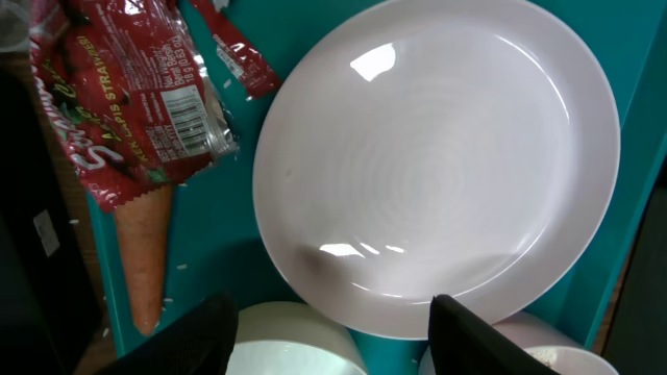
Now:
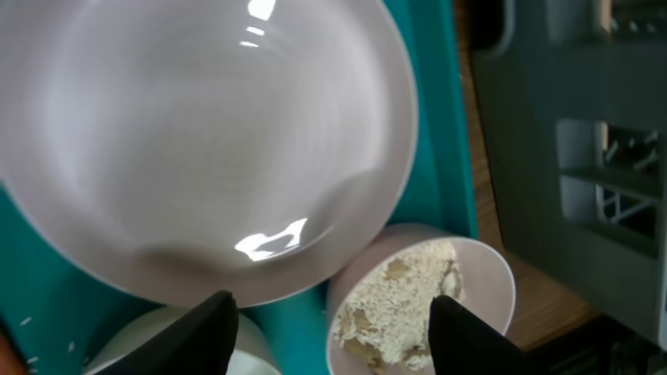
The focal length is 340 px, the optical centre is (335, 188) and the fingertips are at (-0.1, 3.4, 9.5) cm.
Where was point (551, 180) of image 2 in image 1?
out of view
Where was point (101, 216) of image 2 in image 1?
[292, 206]
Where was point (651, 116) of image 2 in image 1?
out of view
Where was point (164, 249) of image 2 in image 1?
[317, 254]
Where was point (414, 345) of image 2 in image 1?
out of view
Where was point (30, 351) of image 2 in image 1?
[171, 292]
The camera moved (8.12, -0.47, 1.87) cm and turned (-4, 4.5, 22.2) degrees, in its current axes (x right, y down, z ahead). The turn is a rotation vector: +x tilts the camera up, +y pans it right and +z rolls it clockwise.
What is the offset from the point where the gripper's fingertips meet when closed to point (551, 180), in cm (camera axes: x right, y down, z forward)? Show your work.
In image 1: out of view, so can't triangulate
Depth by eye ≈ 18.4 cm
Right of the camera ≈ 11.9 cm
Down from the camera ≈ -0.4 cm
Offset = (right, down, depth) − fingertips = (11.9, -0.4, 18.4) − (-0.1, 3.4, 9.5) = (12.0, -3.8, 8.9) cm
Would closing now pinch that exact spot? no
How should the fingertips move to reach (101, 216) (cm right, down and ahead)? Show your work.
In image 1: (292, 206)
Lens distortion: small
Without the rotation = (292, 206) rotated by (4, -4.5, -22.2) degrees = (271, 203)
Shift in x = 271 − 101 = 170 px
Pixels from centre = 271 − 335 = -64 px
Depth = (focal length × move right − pixels from centre × move ahead) ÷ shift = (340 × 8.12 − (-64) × 1.87) ÷ 170 = (2760.8 − (-119.68)) ÷ 170 = 2880.48 ÷ 170 = 16.9 cm
Right of the camera ≈ -11.8 cm
Down from the camera ≈ 1.4 cm
Offset = (right, down, depth) − fingertips = (-11.8, 1.4, 16.9) − (-0.1, 3.4, 9.5) = (-11.7, -2.0, 7.4) cm
Would closing now pinch that exact spot? no
